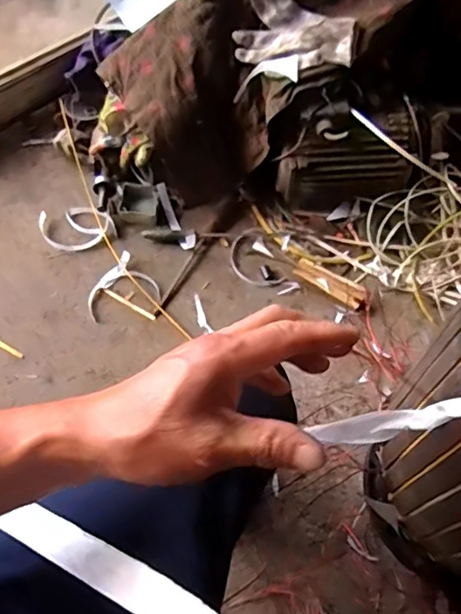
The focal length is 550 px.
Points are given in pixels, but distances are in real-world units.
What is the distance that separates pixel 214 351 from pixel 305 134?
0.75m

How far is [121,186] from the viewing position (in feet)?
3.58

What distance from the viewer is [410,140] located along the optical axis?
97.0 centimetres

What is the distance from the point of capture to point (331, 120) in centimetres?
92.1

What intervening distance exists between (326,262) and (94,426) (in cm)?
81.3

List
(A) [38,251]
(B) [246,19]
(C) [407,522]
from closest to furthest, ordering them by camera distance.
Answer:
1. (C) [407,522]
2. (B) [246,19]
3. (A) [38,251]

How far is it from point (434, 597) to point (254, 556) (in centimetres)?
25.3

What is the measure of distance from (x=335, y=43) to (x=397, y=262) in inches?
14.97

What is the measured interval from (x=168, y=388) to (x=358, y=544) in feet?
2.03

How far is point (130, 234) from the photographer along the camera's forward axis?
1.06 metres

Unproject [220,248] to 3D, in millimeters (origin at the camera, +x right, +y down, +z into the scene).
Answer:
(-19, -108, 1038)

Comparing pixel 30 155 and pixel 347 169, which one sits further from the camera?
pixel 30 155

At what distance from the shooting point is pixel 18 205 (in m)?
1.09

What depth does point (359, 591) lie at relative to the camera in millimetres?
748

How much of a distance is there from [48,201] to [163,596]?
0.93m

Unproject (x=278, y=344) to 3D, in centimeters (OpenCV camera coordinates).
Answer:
(2.4, 2.0, 28.4)

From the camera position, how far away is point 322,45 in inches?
35.61

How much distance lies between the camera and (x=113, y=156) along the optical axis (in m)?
1.03

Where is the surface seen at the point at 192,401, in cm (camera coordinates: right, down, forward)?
(-1.8, 4.6, 26.4)

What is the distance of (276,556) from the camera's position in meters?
0.79

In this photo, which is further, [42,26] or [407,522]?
[42,26]

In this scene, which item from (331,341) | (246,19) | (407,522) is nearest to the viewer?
(331,341)

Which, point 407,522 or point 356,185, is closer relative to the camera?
point 407,522
